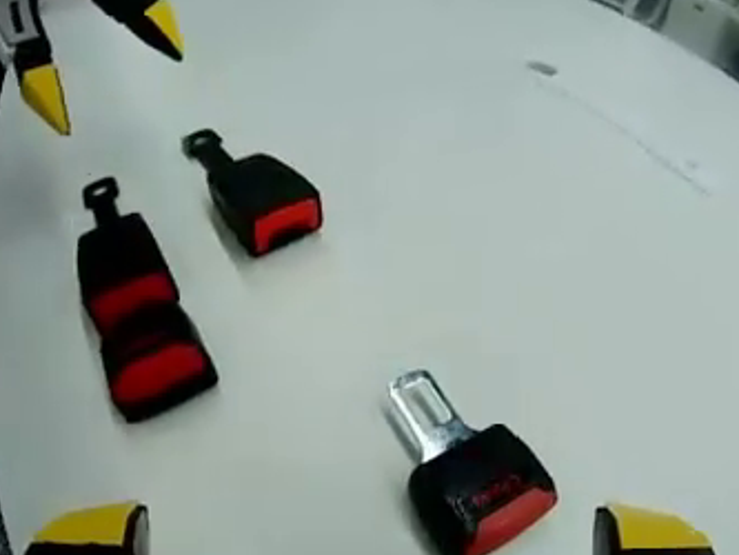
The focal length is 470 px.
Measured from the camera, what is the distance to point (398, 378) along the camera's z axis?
0.763ft

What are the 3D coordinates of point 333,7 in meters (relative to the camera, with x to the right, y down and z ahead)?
(-0.050, -0.409, 0.628)

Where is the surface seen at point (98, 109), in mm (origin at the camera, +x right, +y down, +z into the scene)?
(-282, -184, 418)

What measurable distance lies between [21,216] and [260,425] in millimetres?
275

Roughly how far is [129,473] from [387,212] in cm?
23.2

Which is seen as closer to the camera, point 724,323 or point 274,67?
point 724,323

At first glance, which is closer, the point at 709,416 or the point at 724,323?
the point at 709,416

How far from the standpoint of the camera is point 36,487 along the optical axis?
0.17 m

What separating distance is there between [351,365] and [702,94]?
2.783 feet

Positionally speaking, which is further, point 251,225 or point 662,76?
point 662,76

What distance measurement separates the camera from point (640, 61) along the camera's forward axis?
2.255ft

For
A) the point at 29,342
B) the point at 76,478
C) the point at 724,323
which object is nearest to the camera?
the point at 76,478

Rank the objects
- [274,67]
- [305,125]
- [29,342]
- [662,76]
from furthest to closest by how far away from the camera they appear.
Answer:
[662,76] → [274,67] → [305,125] → [29,342]

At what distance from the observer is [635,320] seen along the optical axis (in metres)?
0.28

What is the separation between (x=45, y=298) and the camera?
250 mm

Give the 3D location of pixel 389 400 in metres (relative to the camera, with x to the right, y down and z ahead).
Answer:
(0.010, 0.060, 0.225)

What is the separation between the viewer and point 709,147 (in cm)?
50.7

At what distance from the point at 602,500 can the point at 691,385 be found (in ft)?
0.37

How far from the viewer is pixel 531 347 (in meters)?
0.26

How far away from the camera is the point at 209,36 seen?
1.798ft

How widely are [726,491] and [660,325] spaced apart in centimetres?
12.3

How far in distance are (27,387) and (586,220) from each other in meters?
0.40

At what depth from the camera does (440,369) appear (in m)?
0.24
